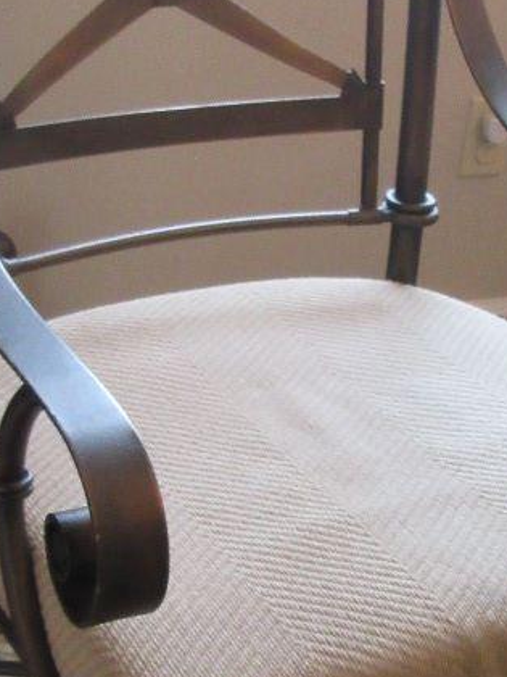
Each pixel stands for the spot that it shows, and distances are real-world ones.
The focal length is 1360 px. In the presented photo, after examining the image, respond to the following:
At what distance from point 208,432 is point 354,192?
3.01ft

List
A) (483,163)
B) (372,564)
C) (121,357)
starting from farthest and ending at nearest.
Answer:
(483,163), (121,357), (372,564)

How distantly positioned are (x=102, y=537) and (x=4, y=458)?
6.9 inches

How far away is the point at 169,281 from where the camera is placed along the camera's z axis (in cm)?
177

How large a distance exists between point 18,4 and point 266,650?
1.01 metres

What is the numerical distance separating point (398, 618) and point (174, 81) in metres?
1.00

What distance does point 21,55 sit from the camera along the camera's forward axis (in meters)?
1.57

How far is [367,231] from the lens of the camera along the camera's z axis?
6.01 feet

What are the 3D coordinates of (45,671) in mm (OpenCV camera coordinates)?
(-123, 197, 802)

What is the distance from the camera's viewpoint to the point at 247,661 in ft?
2.38

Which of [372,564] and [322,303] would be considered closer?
[372,564]

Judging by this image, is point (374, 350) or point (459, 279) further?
point (459, 279)

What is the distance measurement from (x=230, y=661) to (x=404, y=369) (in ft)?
1.17

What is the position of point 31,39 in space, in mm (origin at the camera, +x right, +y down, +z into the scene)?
(-251, -337, 1564)

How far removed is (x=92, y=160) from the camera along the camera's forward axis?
1644 mm

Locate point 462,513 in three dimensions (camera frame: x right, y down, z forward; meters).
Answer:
(0.13, 0.11, 0.86)

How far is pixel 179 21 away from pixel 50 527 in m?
1.06

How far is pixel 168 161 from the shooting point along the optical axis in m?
1.69

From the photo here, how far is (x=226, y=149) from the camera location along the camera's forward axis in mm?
1708

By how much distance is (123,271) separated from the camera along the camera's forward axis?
5.72ft

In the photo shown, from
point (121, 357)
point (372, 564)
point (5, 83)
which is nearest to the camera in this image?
point (372, 564)

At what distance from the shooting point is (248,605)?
759 millimetres

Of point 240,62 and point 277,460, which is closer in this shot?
point 277,460
